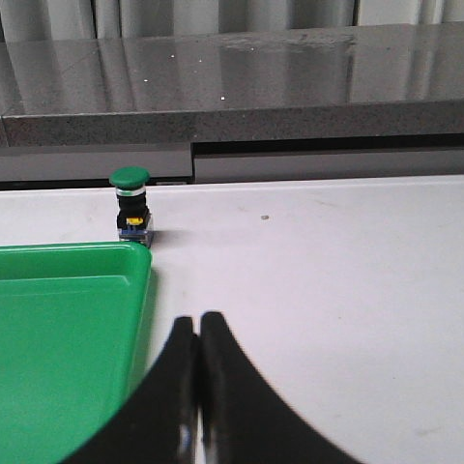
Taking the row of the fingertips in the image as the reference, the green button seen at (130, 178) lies above it.
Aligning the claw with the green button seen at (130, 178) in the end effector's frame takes 6.6 cm left and 4.9 cm down.
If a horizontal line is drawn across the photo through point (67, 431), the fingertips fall above it.
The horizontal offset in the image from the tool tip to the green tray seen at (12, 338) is 14.8 cm left.
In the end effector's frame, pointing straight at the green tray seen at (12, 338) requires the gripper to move down.
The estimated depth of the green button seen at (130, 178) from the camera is 44.9 cm.
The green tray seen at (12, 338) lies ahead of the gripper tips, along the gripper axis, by 22.0 cm.
